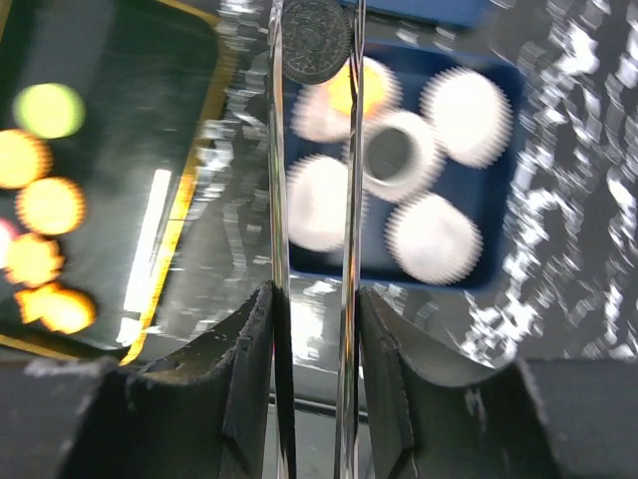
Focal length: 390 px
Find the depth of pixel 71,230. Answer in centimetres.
34.2 centimetres
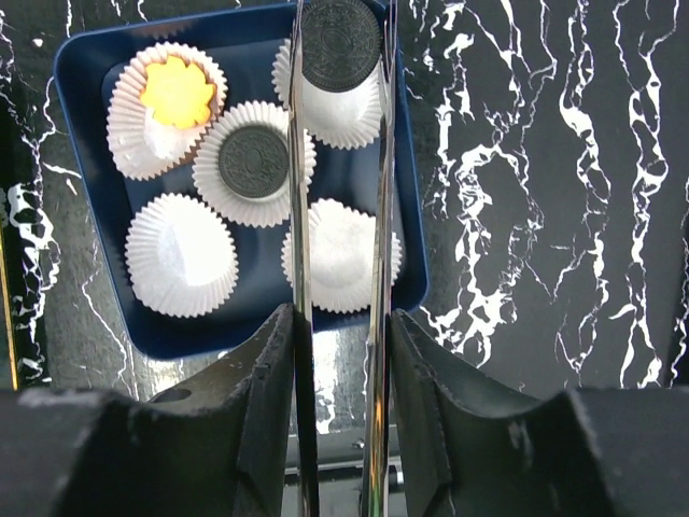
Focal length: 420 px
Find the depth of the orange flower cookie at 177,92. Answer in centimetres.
25.6 centimetres
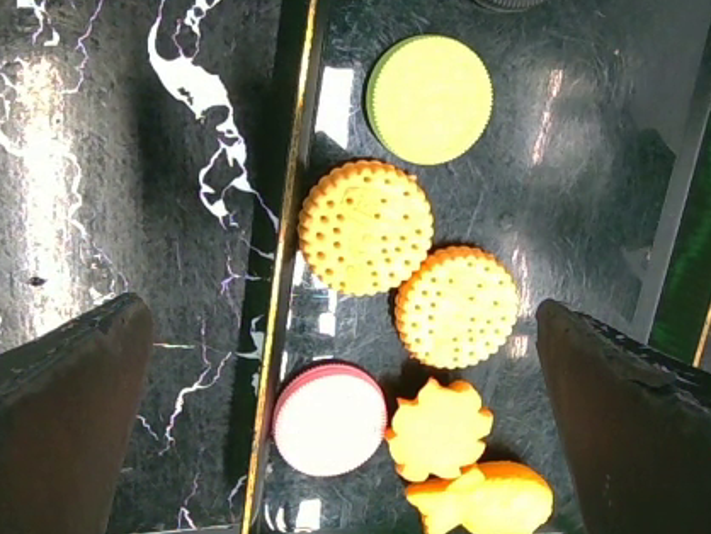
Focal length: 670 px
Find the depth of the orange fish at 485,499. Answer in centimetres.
27.8 centimetres
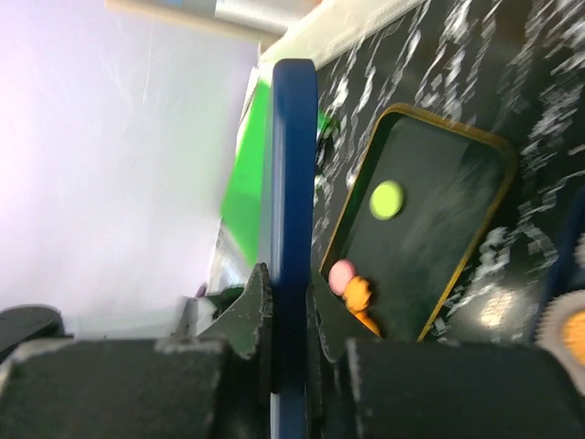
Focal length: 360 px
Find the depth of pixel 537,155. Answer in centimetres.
32.2 centimetres
